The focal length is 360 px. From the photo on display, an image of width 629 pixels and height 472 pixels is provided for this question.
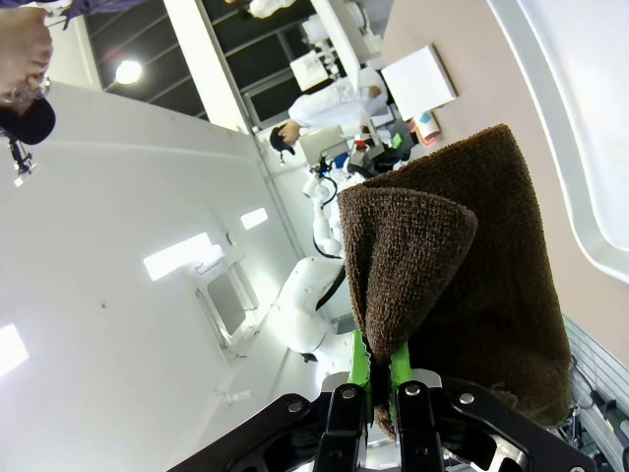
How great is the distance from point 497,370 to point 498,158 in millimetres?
89

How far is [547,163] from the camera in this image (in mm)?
356

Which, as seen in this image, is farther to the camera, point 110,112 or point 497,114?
point 110,112

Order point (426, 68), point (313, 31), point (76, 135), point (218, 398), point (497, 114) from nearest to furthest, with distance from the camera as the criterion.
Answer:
1. point (497, 114)
2. point (426, 68)
3. point (76, 135)
4. point (218, 398)
5. point (313, 31)

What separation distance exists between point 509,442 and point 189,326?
2759 mm

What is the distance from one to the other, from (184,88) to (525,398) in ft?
22.748

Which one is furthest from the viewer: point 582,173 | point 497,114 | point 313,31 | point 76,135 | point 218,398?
point 313,31

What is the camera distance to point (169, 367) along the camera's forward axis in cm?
215.7

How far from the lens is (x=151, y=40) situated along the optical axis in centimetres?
575.7

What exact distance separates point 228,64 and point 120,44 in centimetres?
232.7

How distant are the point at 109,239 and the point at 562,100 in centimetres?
240.1

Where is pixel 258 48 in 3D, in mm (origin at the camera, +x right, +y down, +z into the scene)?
(-1052, -3567, 6161)

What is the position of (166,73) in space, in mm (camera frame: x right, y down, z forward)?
(-2749, -3066, 5885)

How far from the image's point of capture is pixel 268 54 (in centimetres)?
620.1

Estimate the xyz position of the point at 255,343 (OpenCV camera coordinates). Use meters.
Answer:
(-0.591, 1.074, 3.457)

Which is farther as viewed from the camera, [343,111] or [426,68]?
[343,111]

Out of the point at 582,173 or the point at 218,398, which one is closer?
the point at 582,173

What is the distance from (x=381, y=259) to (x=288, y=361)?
422.6 centimetres

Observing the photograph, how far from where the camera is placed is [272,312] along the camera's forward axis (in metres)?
4.175

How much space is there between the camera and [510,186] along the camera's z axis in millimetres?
132

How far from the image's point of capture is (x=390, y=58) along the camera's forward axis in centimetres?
90.0

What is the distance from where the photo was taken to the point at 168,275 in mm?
2587

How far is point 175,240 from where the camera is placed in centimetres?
284.9
